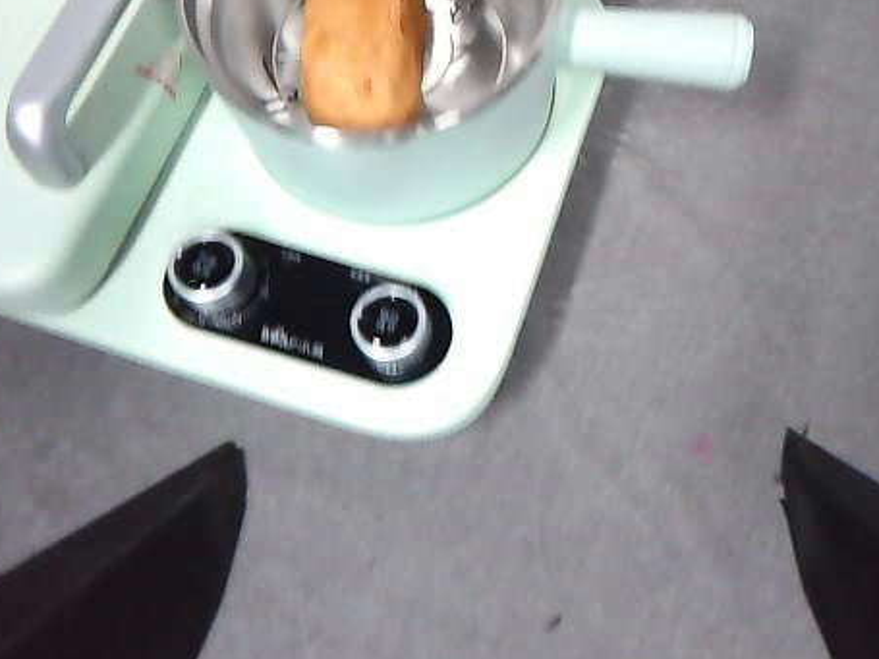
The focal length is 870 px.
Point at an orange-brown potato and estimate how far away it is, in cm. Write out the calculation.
Location: (366, 16)
Endpoints: (304, 28), (423, 38)
Span in the image = √((423 - 304)² + (38 - 28)²) = 119 px
Actual span ≈ 4.8 cm
Distance from the camera = focal length × actual span / span in the image = 870 × 4.8 / 119 = 35.1 cm
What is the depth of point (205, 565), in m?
0.108
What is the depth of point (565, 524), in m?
0.409
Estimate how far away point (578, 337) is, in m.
0.443
